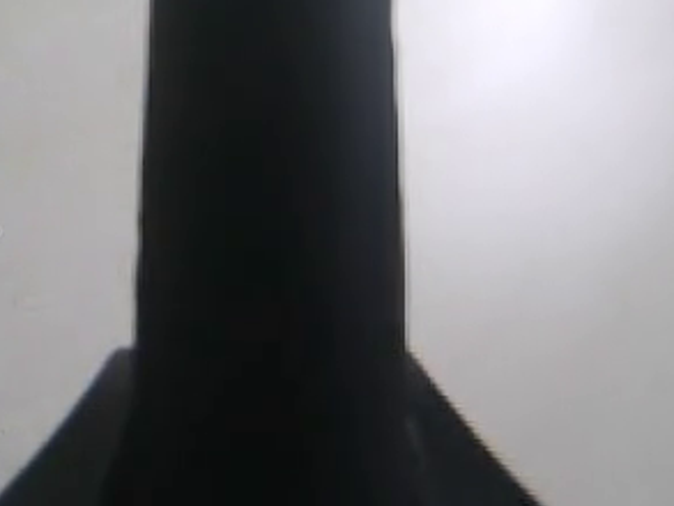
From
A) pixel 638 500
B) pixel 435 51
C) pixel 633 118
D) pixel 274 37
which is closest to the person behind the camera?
pixel 274 37

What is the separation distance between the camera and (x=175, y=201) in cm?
7.7

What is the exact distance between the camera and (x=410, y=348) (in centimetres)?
37.2

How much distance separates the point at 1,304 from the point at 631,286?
0.233m

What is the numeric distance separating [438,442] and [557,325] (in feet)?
1.050

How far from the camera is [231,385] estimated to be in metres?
0.076

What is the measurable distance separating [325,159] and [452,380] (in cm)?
30.3

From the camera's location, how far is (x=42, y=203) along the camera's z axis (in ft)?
1.086

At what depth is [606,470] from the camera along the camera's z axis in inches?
15.28

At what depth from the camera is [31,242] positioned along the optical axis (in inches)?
12.75

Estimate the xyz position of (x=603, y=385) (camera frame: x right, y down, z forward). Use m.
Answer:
(0.090, 0.044, 0.403)

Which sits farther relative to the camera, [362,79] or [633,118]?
[633,118]

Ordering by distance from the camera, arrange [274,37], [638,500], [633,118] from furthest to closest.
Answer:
[633,118] > [638,500] > [274,37]

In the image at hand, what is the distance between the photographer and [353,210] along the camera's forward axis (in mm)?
77

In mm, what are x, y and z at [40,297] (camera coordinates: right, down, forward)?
(-84, 13, 318)

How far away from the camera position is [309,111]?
0.248ft

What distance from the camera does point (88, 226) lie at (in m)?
0.335

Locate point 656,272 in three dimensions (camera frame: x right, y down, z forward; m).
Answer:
(0.119, 0.006, 0.440)

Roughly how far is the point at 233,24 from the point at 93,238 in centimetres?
26.7

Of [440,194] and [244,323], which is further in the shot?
[440,194]

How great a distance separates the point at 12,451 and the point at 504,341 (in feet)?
0.558

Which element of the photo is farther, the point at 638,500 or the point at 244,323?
the point at 638,500

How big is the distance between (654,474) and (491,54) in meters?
0.167
